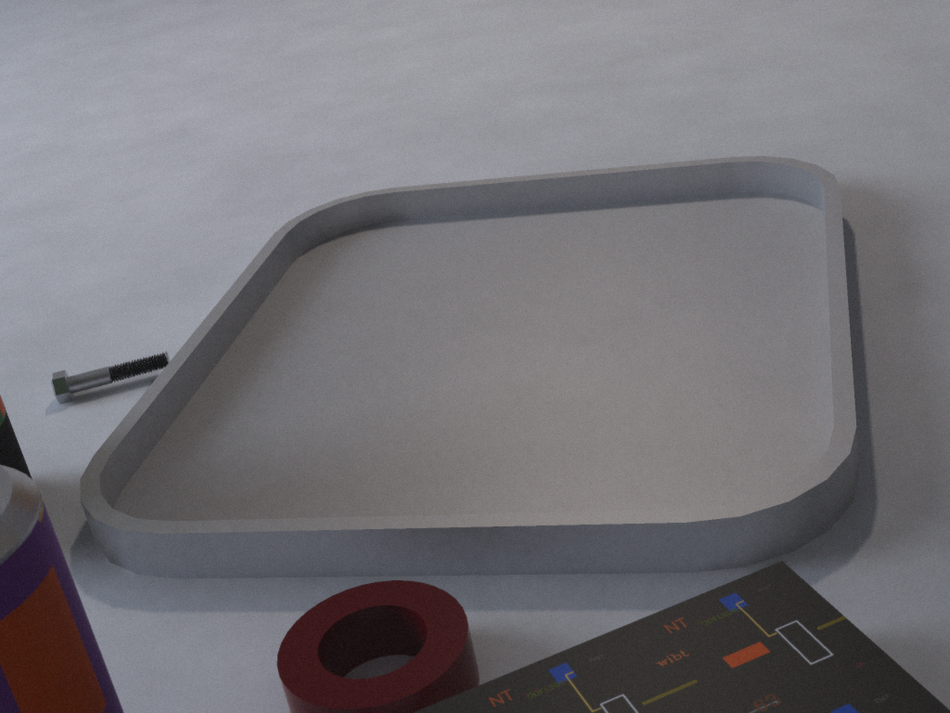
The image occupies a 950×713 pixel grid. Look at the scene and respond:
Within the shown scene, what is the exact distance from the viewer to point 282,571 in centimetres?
45.6

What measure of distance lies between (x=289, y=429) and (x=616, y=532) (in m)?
0.171

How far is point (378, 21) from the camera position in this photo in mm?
1157

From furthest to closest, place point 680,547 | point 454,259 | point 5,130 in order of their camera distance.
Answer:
point 5,130
point 454,259
point 680,547

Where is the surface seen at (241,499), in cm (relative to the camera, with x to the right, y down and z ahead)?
(-8.6, 5.3, 50.0)

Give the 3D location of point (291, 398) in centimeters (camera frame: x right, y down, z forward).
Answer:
(-7.6, 1.8, 56.5)

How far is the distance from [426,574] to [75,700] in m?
0.184

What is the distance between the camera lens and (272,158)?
870 millimetres

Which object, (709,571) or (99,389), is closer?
(709,571)

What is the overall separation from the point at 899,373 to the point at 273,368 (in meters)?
0.261

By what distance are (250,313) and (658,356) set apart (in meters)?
0.208

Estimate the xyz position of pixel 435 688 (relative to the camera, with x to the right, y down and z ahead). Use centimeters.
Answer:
(-1.1, 9.0, 37.0)

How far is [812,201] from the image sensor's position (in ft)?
2.129

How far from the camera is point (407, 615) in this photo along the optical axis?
1.315 feet

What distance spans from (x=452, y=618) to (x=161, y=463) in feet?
0.617

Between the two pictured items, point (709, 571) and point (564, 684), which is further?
point (709, 571)

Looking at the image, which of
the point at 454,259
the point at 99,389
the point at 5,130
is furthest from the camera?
the point at 5,130

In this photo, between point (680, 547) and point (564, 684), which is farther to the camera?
point (680, 547)

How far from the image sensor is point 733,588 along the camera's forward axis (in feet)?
1.224

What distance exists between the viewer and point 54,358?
65.0 centimetres

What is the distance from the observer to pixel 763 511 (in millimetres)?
412

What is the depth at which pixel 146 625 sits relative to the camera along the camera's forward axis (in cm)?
44.7

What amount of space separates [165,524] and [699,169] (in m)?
0.340
